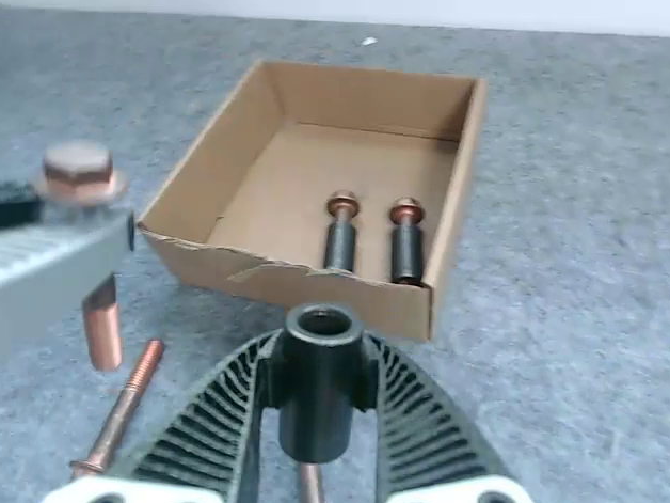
* **farther target (the loose bolt at (116, 412), the spot at (12, 53)):** the spot at (12, 53)
* **point-to-point distance the spot at (442, 188)–the loose bolt at (116, 412):** 21.9 centimetres
* **far object the spot at (42, 135) vs the spot at (63, 237):** the spot at (42, 135)
* **measured depth of the black sleeve at (319, 386):** 10.5 centimetres
* **Euclidean distance the spot at (134, 132) to the black sleeve at (319, 386):** 34.9 centimetres
